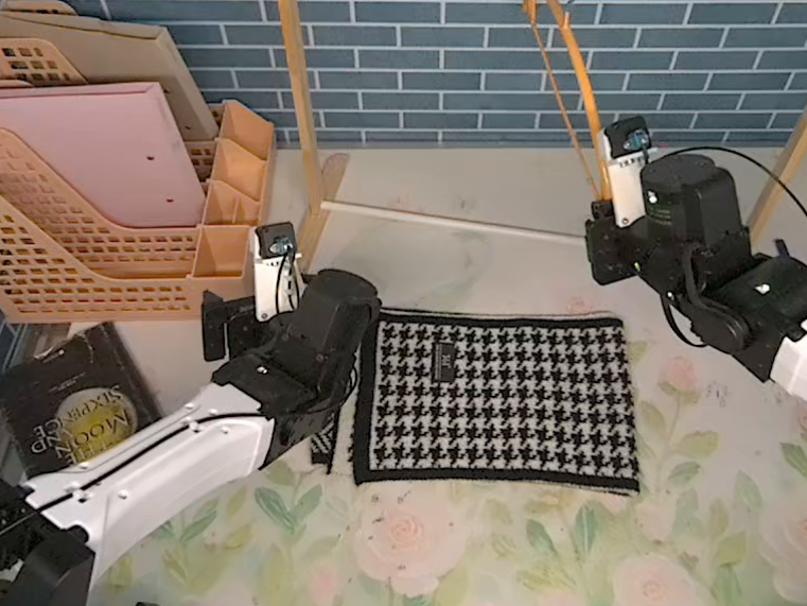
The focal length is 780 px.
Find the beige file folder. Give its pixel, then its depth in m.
(109, 52), 0.966 m
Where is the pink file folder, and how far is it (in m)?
(115, 154), 0.929 m
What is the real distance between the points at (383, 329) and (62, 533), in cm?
57.6
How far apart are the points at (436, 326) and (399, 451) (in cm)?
16.8
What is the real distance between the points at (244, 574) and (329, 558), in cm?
9.1
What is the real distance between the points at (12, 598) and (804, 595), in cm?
76.6
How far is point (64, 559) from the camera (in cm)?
42.4
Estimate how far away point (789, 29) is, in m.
1.097
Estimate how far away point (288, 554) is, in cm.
84.5
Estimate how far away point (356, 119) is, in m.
1.236
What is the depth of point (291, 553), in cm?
84.3
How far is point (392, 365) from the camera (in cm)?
96.7
